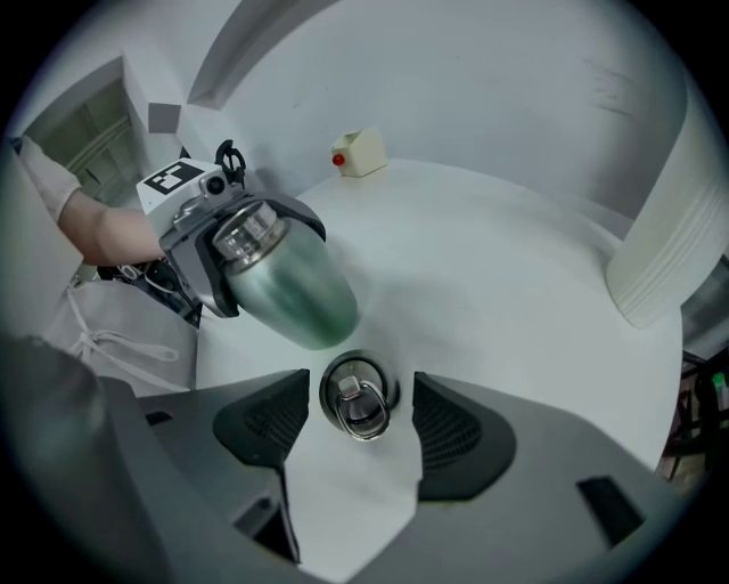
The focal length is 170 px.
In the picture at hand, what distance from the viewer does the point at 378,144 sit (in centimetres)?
36.7

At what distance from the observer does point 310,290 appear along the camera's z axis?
4.41 inches

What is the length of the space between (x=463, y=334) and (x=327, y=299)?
11.4 centimetres

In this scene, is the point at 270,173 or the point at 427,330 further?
the point at 270,173

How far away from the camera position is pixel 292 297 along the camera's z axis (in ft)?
0.346

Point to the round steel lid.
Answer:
(355, 397)

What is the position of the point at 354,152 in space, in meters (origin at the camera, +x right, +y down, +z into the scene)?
(-0.023, -0.340, 0.355)

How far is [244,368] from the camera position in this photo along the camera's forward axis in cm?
18.1

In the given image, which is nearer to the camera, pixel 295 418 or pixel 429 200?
pixel 295 418

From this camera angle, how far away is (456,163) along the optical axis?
466 millimetres

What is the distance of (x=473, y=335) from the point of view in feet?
0.417

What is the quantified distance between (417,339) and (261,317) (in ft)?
0.407

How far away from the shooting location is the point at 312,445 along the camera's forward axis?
0.115 meters

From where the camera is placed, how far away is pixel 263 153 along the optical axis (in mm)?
791

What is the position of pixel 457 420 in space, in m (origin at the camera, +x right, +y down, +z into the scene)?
(0.034, 0.047, 0.050)

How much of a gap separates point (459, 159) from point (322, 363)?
690 millimetres

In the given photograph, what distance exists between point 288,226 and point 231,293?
59 millimetres

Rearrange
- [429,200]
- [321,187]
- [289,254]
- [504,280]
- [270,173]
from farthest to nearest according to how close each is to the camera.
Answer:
[270,173]
[321,187]
[429,200]
[504,280]
[289,254]
